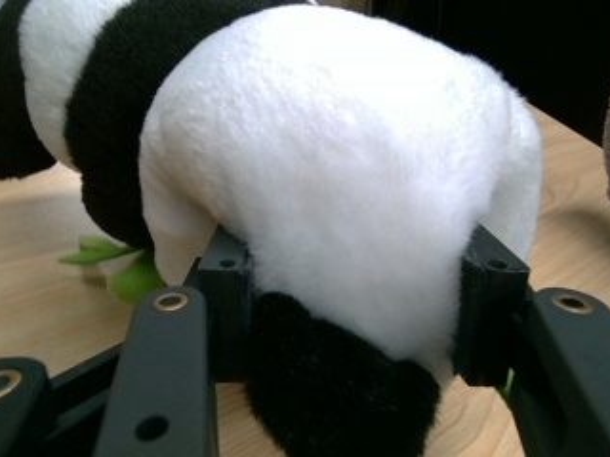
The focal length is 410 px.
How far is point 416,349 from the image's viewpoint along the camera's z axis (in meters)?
0.08

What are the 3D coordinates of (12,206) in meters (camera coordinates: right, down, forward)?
(-0.150, -0.011, 0.208)

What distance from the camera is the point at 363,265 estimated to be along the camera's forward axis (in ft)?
0.26

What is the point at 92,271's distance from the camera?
7.65 inches

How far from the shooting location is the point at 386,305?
0.08m

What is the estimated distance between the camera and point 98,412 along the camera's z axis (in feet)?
0.21

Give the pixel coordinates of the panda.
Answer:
(317, 181)

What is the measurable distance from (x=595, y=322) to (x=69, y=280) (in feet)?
0.65

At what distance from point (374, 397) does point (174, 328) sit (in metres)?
0.04

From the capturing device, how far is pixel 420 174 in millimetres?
78

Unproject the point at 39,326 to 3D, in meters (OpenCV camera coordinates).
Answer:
(-0.110, 0.041, 0.168)

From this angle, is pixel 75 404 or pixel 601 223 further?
pixel 601 223

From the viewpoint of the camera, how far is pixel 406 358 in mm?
81

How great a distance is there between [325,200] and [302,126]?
1.5 cm

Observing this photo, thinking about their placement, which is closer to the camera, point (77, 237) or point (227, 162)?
point (227, 162)

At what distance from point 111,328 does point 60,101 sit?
0.324ft

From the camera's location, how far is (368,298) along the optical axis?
8.0cm

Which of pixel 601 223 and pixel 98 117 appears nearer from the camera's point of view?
pixel 98 117
